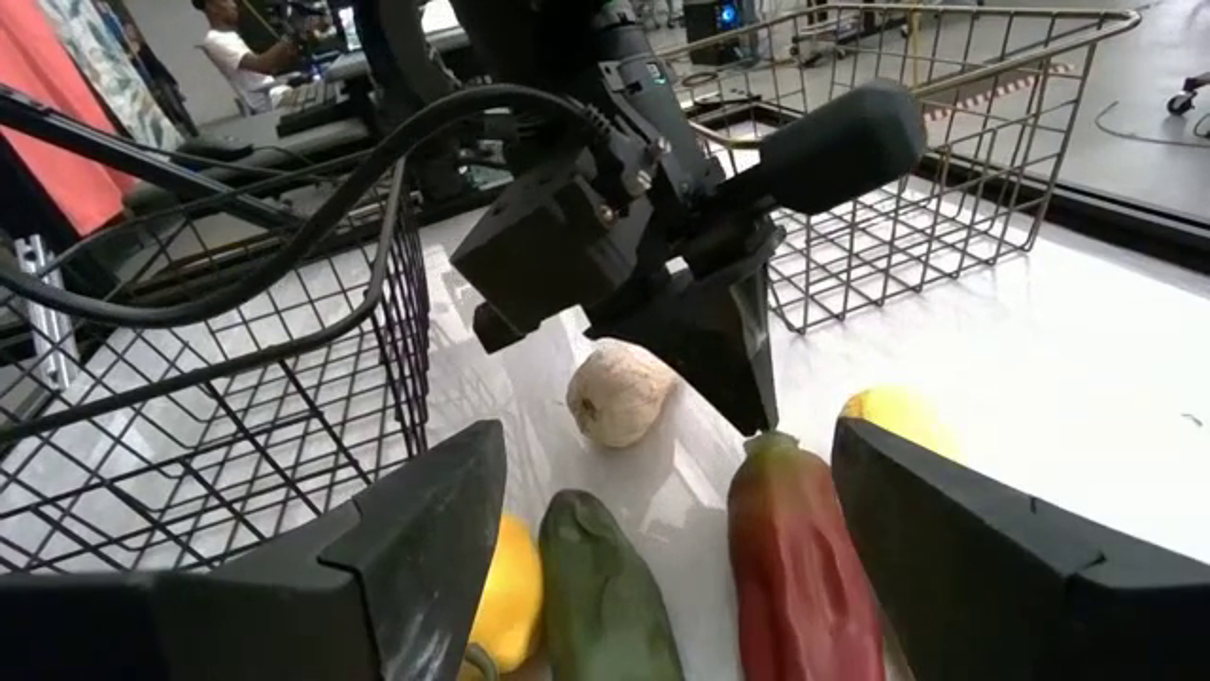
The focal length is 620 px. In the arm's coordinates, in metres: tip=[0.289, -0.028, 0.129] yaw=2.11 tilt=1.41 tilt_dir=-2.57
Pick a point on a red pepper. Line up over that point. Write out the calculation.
Red pepper: at (804, 557)
Spot straight below the gripper: below the picture
Offset right in the picture ≈ 0.030 m
Offset up in the picture ≈ 0.053 m
Picture right, in the arm's axes = (cos(yaw), sin(yaw)) = (cos(2.11), sin(2.11)) = (-0.513, 0.858)
Picture up, in the arm's axes = (-sin(yaw), cos(yaw)) = (-0.858, -0.513)
Move = offset right · picture right + offset up · picture up = 0.030 · (-0.513, 0.858) + 0.053 · (-0.858, -0.513) = (-0.061, -0.001) m
Goal = tip + move = (0.289, -0.028) + (-0.061, -0.001) = (0.228, -0.029) m
Distance to move = √((-0.061)² + (-0.001)²) = 0.061 m
Lined up to begin with (within 0.02 m)? 0.061 ≥ 0.02, so no
